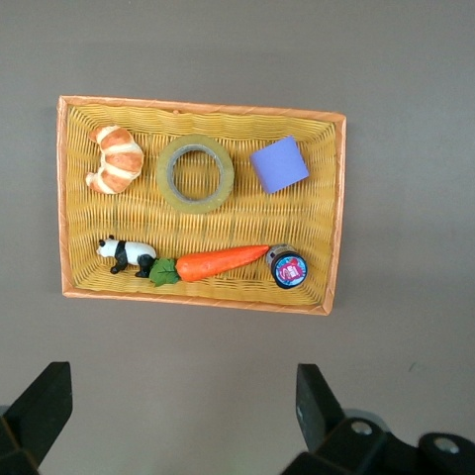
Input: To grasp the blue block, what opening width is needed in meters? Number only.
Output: 0.062
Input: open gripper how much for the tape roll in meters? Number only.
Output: 0.111
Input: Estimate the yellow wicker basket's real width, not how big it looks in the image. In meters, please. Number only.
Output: 0.278
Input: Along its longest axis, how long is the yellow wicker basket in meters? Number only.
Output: 0.401
